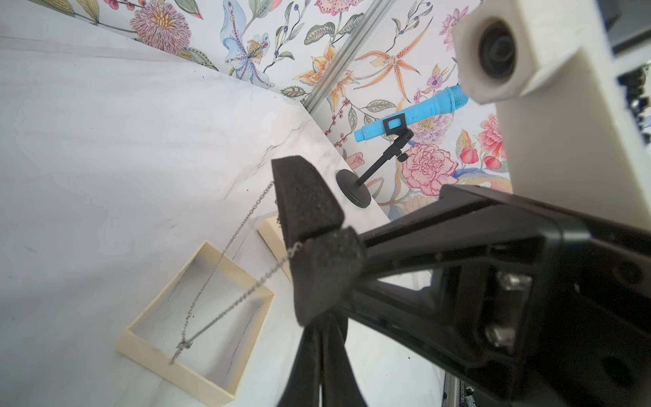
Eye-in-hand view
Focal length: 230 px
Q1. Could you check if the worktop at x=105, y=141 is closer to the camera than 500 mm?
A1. Yep.

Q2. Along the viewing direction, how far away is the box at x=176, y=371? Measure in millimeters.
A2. The distance from the camera to the box at x=176, y=371 is 155 mm.

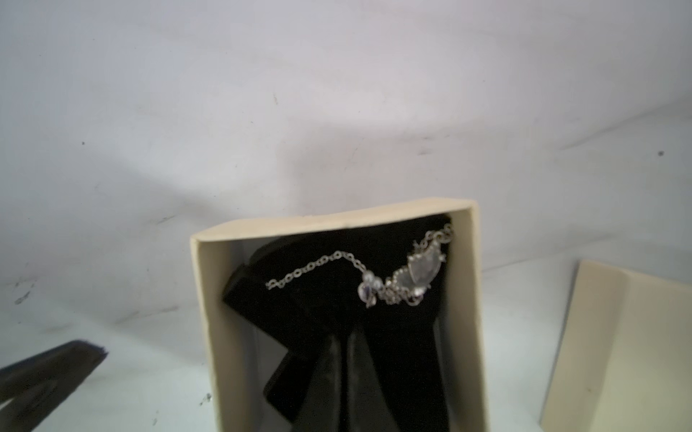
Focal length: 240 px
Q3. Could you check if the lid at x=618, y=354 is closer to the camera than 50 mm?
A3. Nope.

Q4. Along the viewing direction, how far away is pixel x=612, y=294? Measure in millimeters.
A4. The distance from the camera to pixel x=612, y=294 is 113 mm.

